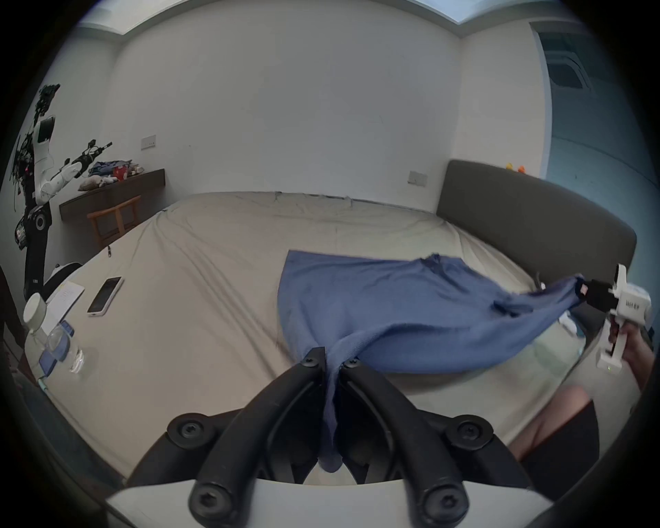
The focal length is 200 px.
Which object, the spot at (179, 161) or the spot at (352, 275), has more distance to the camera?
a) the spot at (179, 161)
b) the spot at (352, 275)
a
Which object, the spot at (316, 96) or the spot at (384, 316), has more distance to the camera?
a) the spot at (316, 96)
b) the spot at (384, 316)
a
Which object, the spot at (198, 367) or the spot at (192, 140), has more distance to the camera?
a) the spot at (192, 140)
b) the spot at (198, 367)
a
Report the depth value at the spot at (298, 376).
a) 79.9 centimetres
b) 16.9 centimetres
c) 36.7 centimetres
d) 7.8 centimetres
d
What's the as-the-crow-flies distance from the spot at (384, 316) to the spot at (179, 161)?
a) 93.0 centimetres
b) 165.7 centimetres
b
